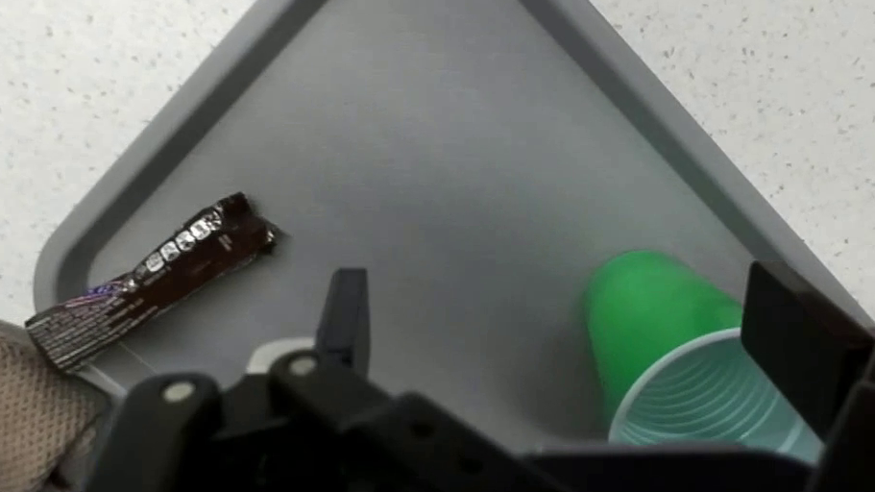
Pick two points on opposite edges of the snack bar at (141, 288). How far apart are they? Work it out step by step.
Physical span ≈ 12.0 cm
Opposite edges: (40, 351), (260, 216)
Span in the image = √((260 − 40)² + (351 − 216)²) = 258 px
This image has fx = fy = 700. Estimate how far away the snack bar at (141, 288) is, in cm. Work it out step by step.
Distance from the camera = focal length × physical span / span in the image = 700 × 12.0 / 258 = 32.6 cm
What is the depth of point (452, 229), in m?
0.35
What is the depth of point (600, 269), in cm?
34.7
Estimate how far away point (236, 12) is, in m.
0.32
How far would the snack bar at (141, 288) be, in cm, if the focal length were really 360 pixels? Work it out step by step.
Distance from the camera = focal length × physical span / span in the image = 360 × 12.0 / 258 = 16.7 cm
